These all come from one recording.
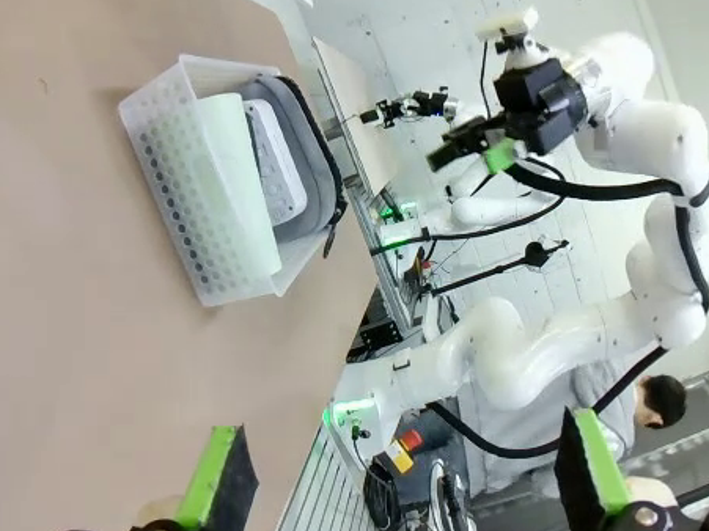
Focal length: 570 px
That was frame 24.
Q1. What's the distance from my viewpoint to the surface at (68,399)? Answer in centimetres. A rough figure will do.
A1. 30cm

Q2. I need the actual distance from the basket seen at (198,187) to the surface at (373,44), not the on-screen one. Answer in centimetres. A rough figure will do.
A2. 326cm

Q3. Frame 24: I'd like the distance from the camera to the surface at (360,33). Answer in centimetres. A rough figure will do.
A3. 340cm

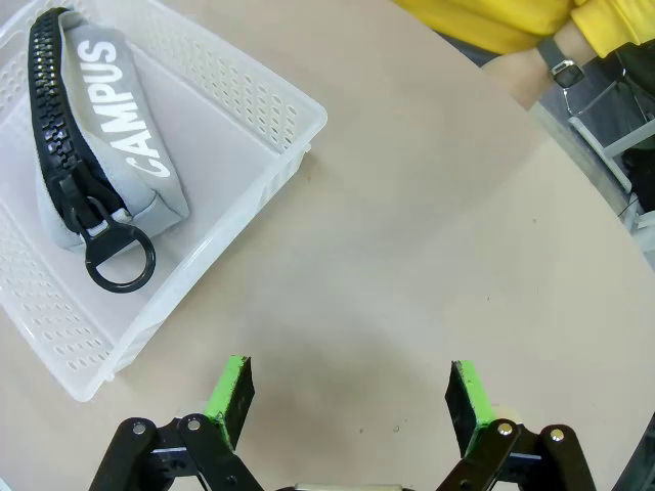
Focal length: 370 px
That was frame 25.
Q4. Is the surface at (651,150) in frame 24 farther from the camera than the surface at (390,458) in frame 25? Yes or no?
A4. Yes

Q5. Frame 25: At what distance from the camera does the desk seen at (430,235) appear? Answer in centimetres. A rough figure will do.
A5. 28cm

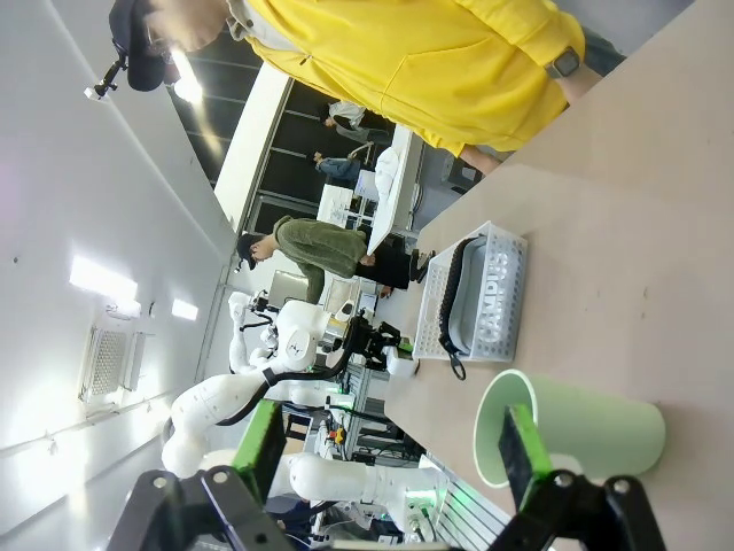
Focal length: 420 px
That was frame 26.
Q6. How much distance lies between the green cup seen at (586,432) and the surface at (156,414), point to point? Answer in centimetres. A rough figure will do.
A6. 447cm

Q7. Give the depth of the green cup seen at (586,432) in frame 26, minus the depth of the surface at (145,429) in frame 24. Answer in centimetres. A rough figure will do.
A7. -11cm

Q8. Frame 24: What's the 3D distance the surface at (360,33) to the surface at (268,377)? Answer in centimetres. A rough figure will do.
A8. 325cm

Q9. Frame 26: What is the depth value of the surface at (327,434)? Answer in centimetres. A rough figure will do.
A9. 266cm

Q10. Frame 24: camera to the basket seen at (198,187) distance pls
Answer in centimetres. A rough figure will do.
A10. 44cm

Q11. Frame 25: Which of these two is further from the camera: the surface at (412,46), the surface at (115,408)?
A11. The surface at (412,46)

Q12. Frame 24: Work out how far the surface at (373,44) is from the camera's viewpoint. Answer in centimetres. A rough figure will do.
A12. 341cm

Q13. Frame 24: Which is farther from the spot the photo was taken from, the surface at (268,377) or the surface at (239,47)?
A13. The surface at (239,47)

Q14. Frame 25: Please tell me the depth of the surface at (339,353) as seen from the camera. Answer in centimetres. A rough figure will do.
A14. 25cm

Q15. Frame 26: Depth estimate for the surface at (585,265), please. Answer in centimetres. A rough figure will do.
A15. 46cm

